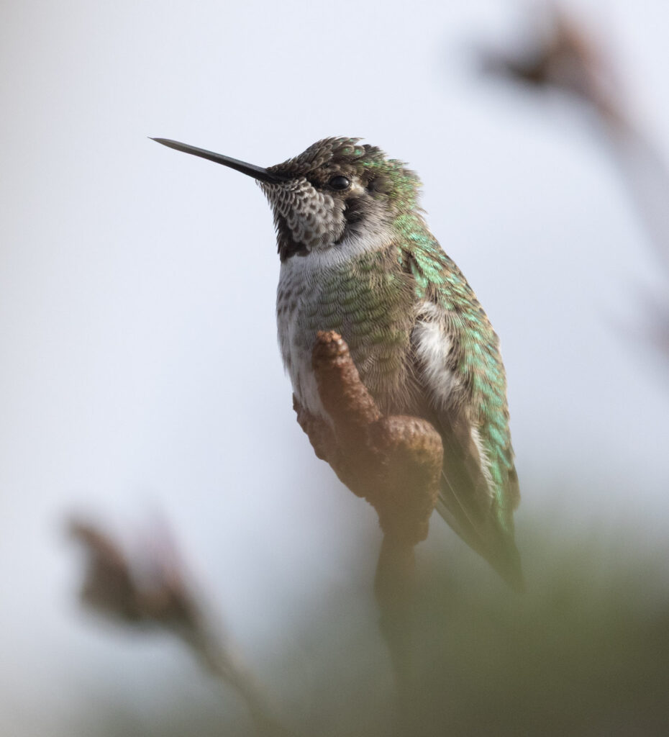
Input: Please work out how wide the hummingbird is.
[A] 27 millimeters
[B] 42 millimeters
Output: [A]
